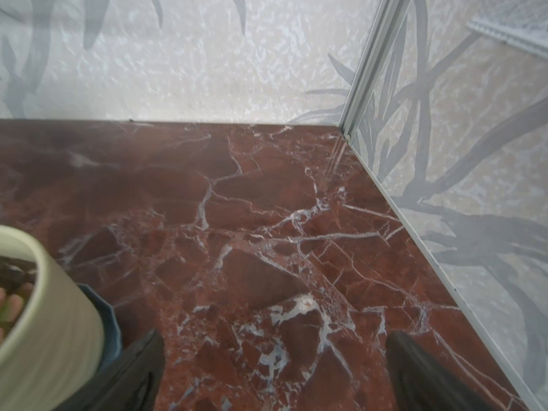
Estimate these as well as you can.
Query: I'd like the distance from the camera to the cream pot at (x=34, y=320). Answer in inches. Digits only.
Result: 4.3
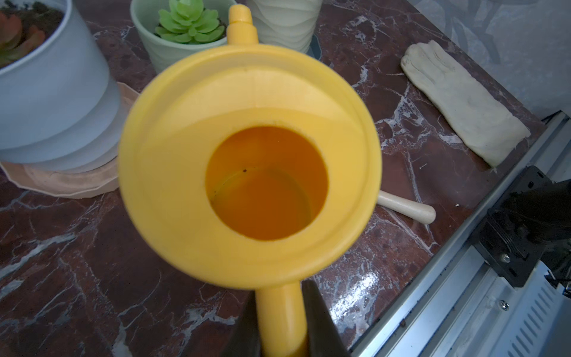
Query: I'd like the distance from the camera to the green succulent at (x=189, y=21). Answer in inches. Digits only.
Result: 7.8
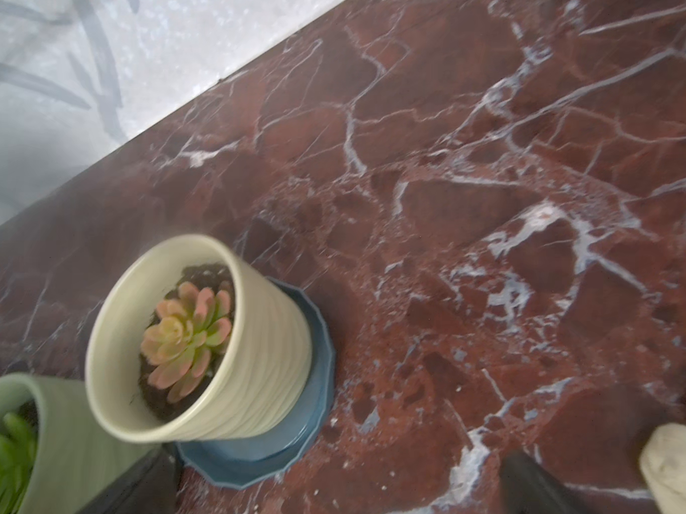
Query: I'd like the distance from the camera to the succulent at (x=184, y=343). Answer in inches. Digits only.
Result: 7.0
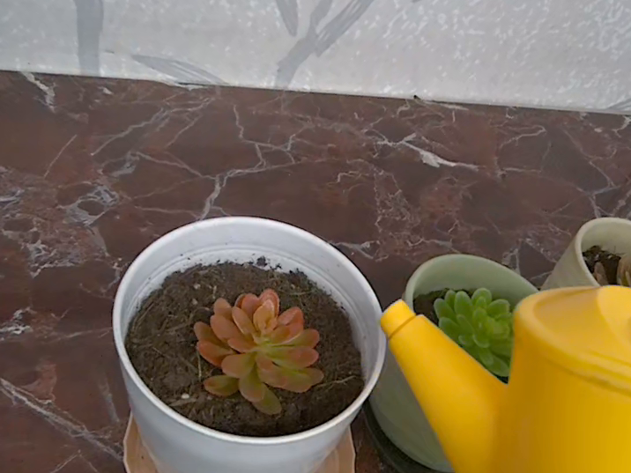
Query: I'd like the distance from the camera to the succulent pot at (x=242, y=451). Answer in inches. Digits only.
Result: 9.3
